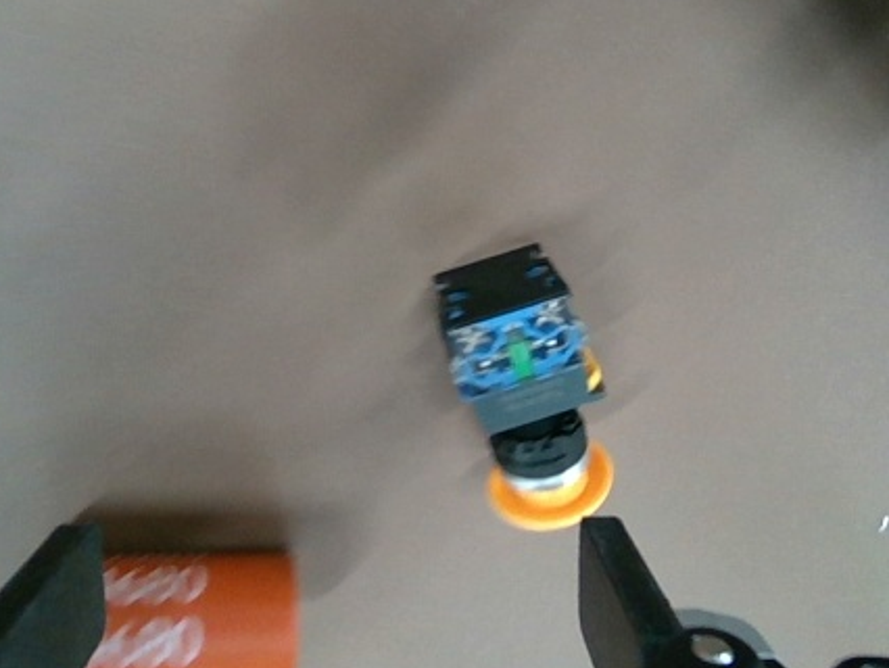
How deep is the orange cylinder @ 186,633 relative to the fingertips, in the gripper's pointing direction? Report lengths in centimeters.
6.8 cm
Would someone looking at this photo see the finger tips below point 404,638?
no
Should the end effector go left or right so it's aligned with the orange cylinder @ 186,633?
left
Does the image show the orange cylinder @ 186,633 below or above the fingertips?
below
